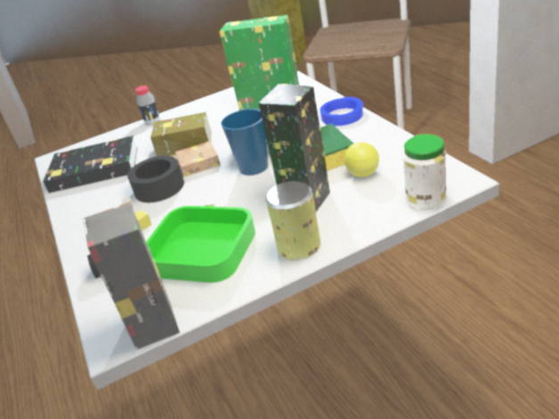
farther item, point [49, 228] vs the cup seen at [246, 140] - point [49, 228]
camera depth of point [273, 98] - 92.4 centimetres
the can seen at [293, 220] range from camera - 86.7 centimetres
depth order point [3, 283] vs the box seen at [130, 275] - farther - point [3, 283]
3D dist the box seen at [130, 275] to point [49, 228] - 202.8 centimetres
